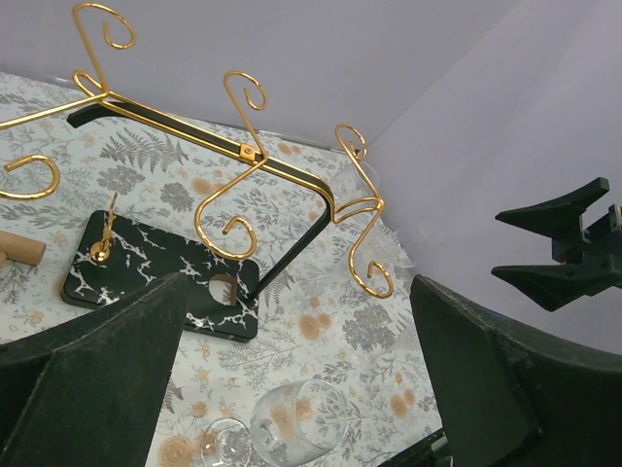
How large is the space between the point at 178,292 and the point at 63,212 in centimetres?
47.1

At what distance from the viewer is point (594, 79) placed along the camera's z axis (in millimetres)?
692

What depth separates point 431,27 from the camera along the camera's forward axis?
2.680 feet

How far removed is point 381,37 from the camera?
2.619 feet

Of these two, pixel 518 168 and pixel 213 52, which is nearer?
pixel 213 52

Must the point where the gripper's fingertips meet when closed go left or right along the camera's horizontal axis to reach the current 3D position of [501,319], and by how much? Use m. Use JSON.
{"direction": "right", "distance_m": 0.052}

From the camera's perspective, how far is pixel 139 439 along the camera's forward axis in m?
0.11

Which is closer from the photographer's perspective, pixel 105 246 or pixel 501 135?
pixel 105 246

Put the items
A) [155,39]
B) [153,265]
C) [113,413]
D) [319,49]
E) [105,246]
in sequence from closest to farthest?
[113,413], [105,246], [153,265], [155,39], [319,49]

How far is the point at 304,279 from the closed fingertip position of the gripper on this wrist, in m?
0.57

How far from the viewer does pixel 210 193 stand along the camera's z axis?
2.282 feet

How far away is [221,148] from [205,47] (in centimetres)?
42.6

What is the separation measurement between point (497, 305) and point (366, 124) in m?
0.56

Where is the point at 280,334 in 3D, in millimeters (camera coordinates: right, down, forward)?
(-37, 157, 618)

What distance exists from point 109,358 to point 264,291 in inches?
22.05

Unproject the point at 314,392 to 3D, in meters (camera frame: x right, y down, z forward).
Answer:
(0.017, 0.241, 0.589)

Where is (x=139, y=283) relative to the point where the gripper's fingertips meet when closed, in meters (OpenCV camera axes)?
(-0.216, 0.044, 0.354)

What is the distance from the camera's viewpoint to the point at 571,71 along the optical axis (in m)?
0.72

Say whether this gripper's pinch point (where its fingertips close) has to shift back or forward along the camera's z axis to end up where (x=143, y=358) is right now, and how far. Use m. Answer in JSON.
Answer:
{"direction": "back", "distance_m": 0.041}

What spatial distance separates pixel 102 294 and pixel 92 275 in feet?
0.09

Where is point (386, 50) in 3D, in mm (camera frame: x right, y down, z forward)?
(182, -410, 832)

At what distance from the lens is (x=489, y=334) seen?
3.47 inches

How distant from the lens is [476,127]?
2.853 feet

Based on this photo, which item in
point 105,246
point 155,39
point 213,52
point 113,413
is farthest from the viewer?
point 213,52

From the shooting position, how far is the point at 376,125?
1056 millimetres

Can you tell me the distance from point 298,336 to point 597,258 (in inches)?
16.68
